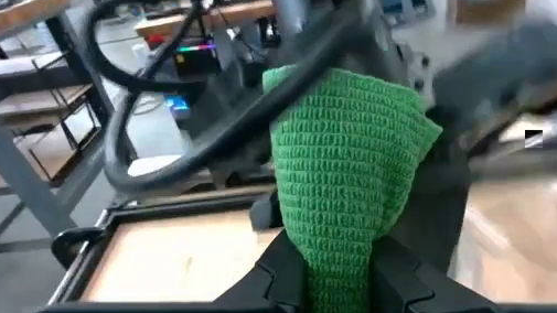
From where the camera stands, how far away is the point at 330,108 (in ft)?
0.272

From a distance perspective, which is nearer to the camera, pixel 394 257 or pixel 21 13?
pixel 394 257

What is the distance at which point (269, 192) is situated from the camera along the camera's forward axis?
1.801ft

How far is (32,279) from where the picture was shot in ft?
5.356

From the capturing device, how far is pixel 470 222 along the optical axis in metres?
0.448

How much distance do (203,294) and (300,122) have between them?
40.5 cm

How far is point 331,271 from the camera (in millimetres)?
79

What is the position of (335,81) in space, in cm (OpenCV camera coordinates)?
(1.4, -1.8, 8.4)

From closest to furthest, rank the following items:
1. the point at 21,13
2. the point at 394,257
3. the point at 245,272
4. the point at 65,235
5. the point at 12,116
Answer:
the point at 394,257 → the point at 245,272 → the point at 65,235 → the point at 21,13 → the point at 12,116

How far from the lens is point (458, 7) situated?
302.7 centimetres

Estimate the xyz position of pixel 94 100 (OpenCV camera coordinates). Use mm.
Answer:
(-820, -247, 1646)

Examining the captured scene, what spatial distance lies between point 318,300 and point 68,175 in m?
1.628

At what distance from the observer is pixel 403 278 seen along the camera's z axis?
65 mm

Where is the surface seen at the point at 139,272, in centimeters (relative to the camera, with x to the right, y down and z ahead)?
(-18.7, 15.7, 48.4)

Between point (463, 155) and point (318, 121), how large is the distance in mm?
104

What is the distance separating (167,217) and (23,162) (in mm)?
880

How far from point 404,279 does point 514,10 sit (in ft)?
12.249

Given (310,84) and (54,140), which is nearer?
(310,84)

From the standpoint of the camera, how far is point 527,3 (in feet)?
9.367

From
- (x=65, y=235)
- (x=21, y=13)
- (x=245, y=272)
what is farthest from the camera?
(x=21, y=13)

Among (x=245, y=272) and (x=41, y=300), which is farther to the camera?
(x=41, y=300)

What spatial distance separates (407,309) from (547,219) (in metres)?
0.490

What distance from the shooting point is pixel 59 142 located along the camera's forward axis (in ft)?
5.174
